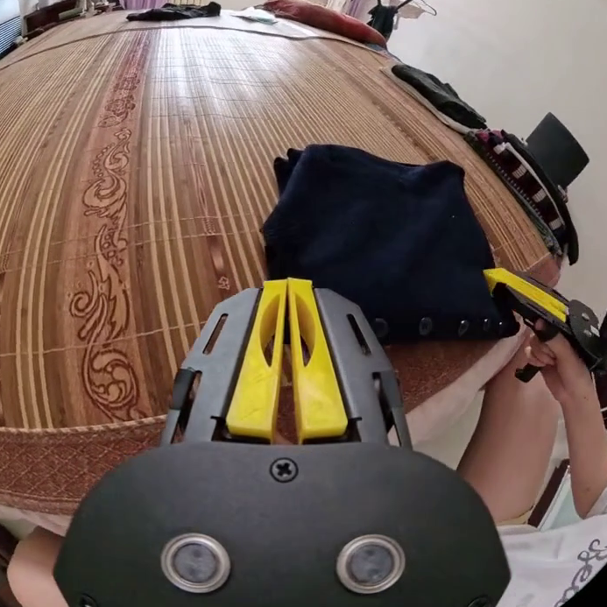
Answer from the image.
Prompt: What is the distance between the spot at (130, 273) and the spot at (415, 200), measured point to point in centimeters? No need to be exact. Digits only.
Response: 40

Prompt: The spot at (117, 152) — depth in centimeters? No need to be exact. Digits only.
Response: 24

Prompt: dist the spot at (59, 236) to the spot at (79, 133) in centimeters? No need to be exact. Digits only.
Response: 22

Prompt: I'd like the distance from the camera to the spot at (130, 273). I need it in centimeters. No need to be exact. Digits only.
Response: 20

Prompt: how far is the spot at (117, 152) from the spot at (254, 172) in real life
I need it in centimeters. No need to be exact. Digits only.
Response: 20

